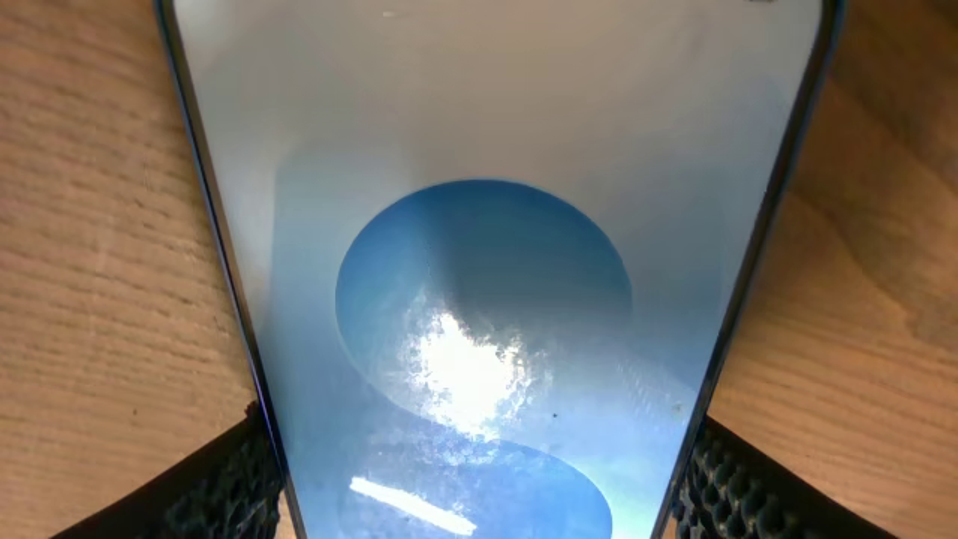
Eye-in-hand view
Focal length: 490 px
> Is the phone at <494, 166> at a distance of less than 2.6 centimetres from the tips of the gripper fingers? (Y/N)
N.
